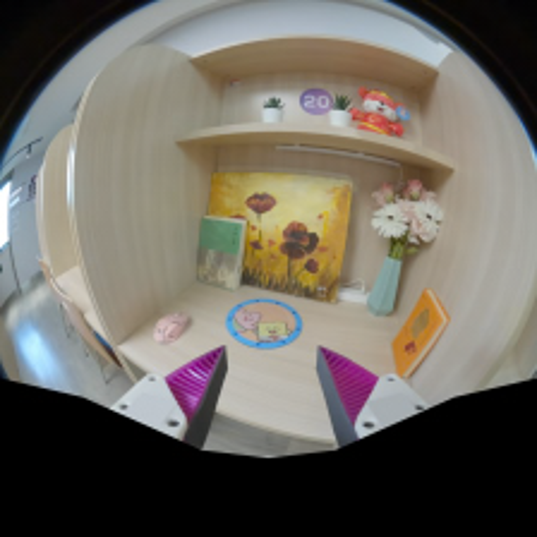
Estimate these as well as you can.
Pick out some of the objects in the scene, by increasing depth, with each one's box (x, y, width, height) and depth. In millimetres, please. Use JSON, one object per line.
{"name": "orange book", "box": [393, 288, 58, 88], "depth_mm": 355}
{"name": "small potted plant", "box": [331, 93, 21, 34], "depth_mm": 367}
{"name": "red plush toy", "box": [350, 86, 60, 51], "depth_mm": 407}
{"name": "small potted plant", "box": [264, 96, 21, 26], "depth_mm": 418}
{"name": "pink and white flower bouquet", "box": [372, 180, 72, 79], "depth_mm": 434}
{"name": "pink computer mouse", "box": [153, 312, 36, 31], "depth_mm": 485}
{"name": "purple round sign", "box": [300, 89, 33, 26], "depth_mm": 518}
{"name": "teal vase", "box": [367, 257, 36, 59], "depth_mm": 573}
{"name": "round blue cartoon mat", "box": [225, 300, 77, 50], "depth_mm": 575}
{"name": "yellow flower painting", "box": [209, 173, 143, 129], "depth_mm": 666}
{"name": "white power strip", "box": [338, 288, 31, 16], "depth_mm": 691}
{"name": "green book", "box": [197, 216, 50, 74], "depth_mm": 706}

